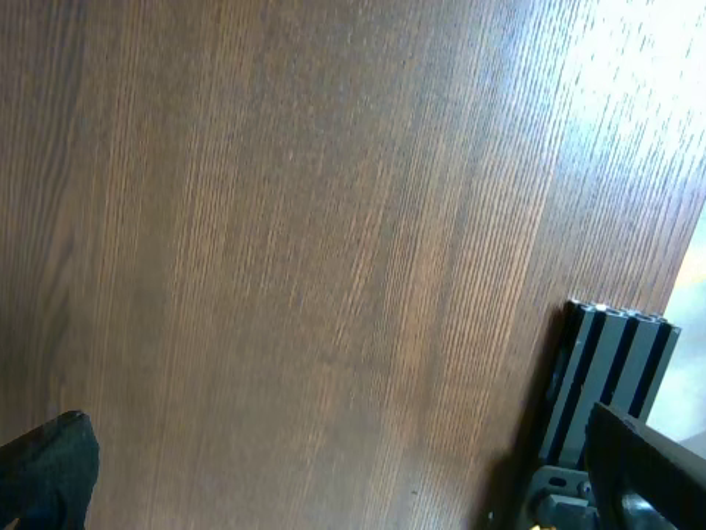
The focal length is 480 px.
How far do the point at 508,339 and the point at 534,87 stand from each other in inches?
6.14

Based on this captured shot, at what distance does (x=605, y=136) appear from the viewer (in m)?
0.290

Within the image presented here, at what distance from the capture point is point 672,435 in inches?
13.17

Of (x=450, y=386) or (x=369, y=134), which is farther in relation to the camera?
(x=450, y=386)

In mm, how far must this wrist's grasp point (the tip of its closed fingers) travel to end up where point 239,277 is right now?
224

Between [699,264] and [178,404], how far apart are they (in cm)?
35.2

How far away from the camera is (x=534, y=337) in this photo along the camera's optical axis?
12.56 inches

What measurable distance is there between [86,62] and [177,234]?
0.115 meters

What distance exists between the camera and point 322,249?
0.303 metres

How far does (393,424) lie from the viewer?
1.091 ft

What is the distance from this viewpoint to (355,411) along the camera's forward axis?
33.0 cm

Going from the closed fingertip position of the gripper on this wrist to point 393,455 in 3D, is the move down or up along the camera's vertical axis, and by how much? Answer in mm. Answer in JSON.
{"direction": "down", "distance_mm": 100}

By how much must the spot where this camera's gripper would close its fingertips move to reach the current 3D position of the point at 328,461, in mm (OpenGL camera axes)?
(-11, -105, -244)

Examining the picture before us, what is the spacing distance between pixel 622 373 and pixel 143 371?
12.28 inches

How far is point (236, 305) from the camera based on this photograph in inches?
12.22

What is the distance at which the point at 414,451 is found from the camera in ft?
1.108

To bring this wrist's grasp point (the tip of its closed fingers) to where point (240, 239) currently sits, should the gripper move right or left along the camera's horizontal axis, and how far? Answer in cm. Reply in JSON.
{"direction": "left", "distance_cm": 6.6}

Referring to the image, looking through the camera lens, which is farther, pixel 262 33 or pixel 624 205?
pixel 624 205

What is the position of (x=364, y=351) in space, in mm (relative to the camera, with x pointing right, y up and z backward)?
(7, -57, -319)

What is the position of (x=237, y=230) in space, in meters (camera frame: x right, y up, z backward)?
(-0.074, 0.022, -0.299)

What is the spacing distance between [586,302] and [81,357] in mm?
338

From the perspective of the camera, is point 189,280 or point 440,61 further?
point 189,280

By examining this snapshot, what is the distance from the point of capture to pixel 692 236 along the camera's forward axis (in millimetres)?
306

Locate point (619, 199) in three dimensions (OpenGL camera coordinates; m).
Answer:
(0.162, 0.040, -0.299)

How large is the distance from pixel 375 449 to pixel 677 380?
20.5 centimetres
